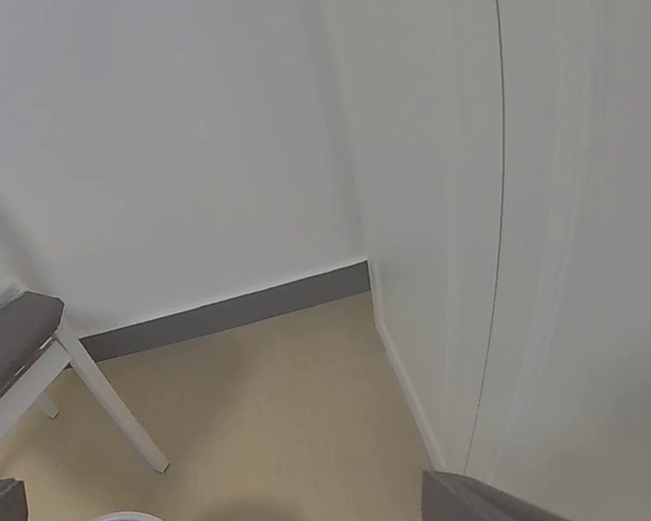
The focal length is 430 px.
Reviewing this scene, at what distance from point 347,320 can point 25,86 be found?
0.855m

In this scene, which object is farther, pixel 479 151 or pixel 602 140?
pixel 479 151

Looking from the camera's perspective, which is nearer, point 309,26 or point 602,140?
point 602,140

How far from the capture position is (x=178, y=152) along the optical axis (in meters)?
0.789

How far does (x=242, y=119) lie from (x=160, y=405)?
64.2cm

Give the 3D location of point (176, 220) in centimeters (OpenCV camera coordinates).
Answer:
(-30.9, -8.5, 86.5)

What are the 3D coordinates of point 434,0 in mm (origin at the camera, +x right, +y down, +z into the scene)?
(77, -164, 255)

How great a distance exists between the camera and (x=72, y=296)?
0.896 meters

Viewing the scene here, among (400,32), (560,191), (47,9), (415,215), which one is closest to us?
(560,191)

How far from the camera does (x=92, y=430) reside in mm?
839

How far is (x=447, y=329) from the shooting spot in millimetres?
435

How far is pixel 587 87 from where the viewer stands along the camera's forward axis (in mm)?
166

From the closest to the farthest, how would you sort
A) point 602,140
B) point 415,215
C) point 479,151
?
point 602,140
point 479,151
point 415,215

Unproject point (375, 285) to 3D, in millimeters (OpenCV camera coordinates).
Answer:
(88, 42, 755)

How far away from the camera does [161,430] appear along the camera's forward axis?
82.7 centimetres

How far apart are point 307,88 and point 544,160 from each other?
2.134 ft

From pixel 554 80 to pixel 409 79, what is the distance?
6.92 inches

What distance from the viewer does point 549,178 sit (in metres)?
0.214

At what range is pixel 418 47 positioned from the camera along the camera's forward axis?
30.6cm

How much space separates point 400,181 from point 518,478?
11.78 inches

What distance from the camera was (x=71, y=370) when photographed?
3.273 feet

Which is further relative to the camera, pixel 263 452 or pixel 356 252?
pixel 356 252

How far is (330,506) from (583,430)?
1.835 ft
